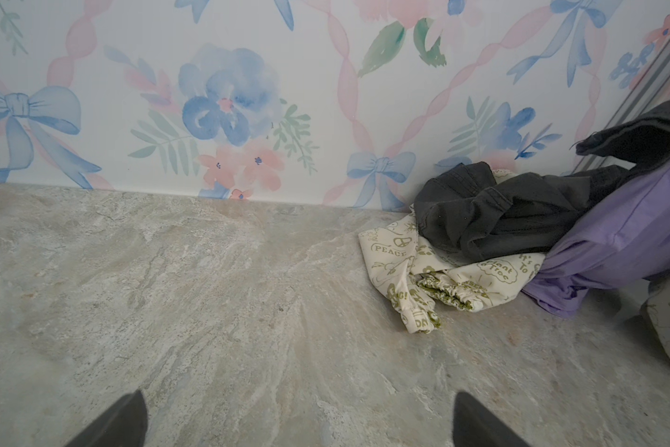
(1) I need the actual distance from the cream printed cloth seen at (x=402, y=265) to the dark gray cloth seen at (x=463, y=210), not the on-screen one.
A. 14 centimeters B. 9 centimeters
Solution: A. 14 centimeters
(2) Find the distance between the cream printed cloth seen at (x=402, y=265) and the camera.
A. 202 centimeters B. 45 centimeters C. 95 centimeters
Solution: B. 45 centimeters
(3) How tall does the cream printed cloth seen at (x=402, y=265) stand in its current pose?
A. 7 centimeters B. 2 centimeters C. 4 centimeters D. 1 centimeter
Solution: A. 7 centimeters
